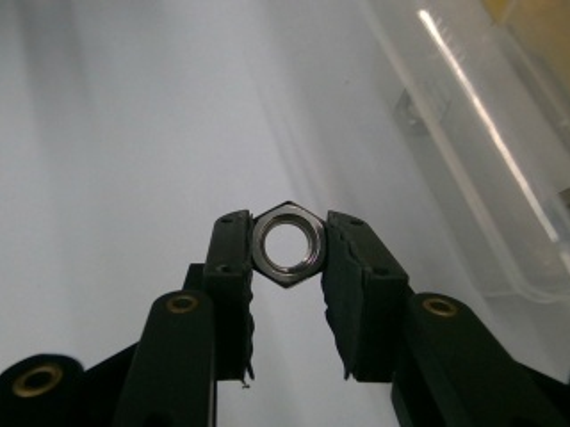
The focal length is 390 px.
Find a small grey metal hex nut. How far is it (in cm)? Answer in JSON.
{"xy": [289, 214], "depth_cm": 9.4}
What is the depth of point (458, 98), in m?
0.203
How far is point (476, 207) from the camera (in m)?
0.186
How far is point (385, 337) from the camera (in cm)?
7.3
